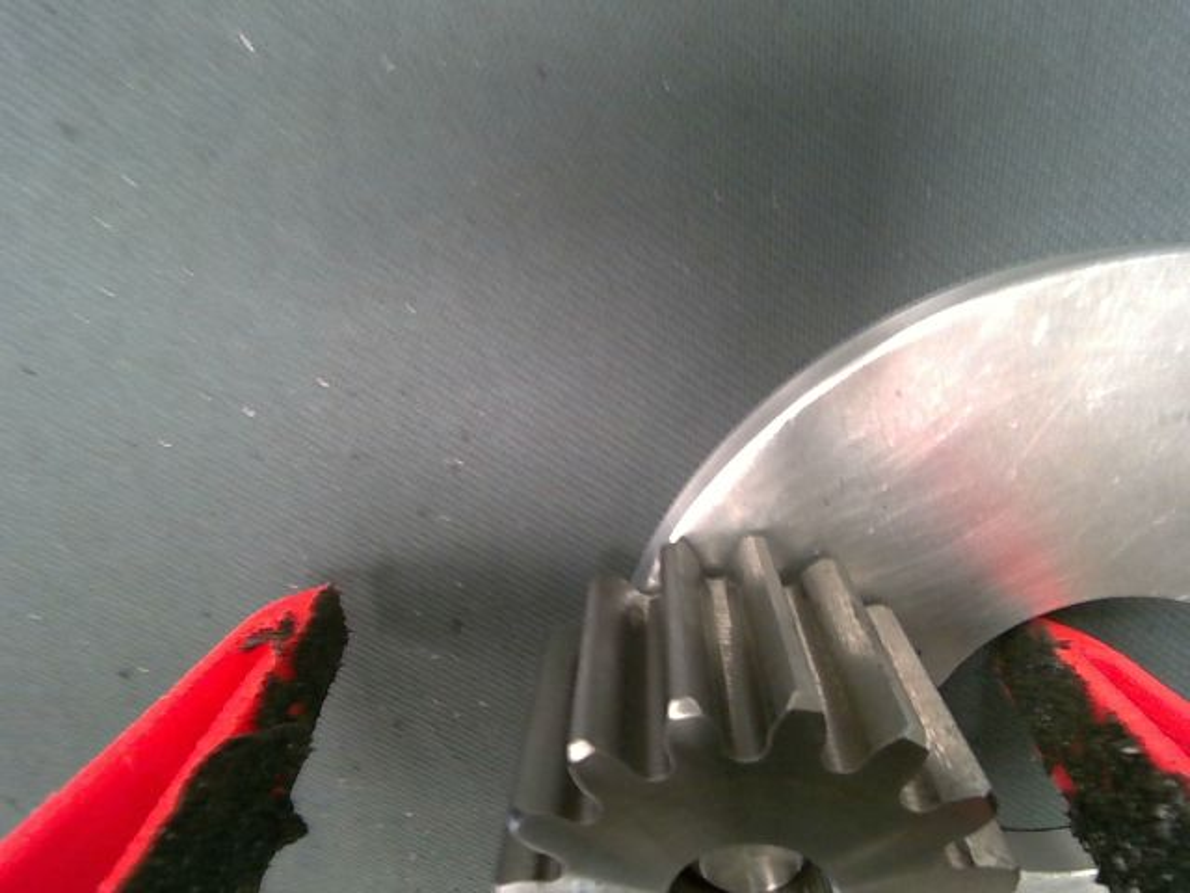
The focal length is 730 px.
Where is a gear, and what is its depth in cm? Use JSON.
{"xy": [746, 733], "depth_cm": 6.7}
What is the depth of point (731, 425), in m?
0.09
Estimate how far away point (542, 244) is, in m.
0.09
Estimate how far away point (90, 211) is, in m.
0.09
